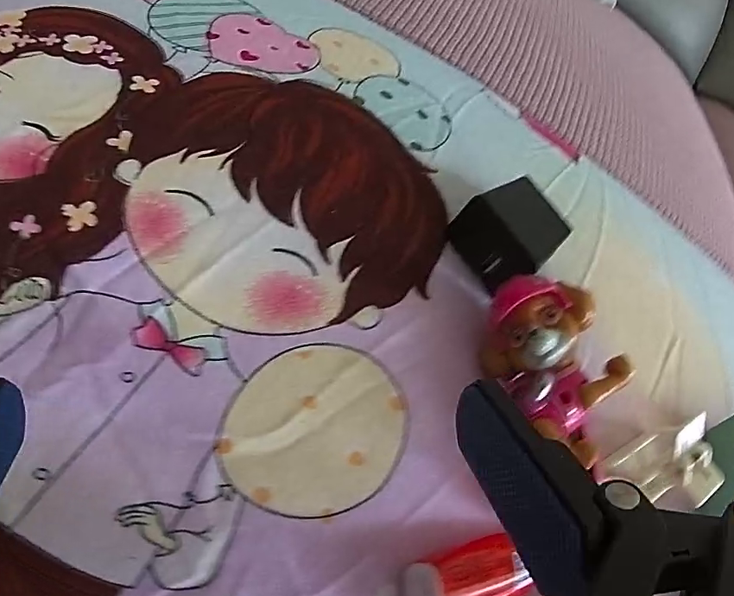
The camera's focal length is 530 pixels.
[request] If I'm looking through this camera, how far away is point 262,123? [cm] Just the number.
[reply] 22.9
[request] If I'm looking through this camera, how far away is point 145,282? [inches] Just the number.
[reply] 6.8
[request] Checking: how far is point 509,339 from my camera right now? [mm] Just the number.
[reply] 196
